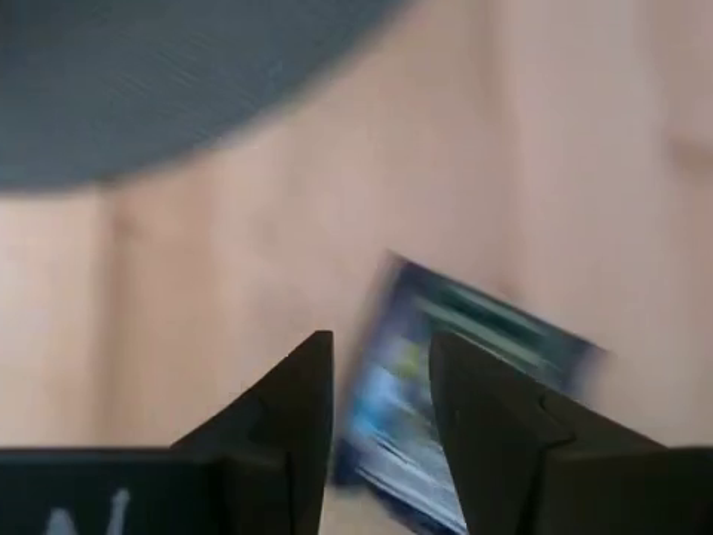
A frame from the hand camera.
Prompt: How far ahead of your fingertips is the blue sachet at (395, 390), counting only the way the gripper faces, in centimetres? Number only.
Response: 2.0

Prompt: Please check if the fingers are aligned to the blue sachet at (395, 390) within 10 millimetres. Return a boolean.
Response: False

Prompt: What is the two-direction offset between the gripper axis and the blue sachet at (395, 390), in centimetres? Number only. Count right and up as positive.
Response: (0.6, -2.3)

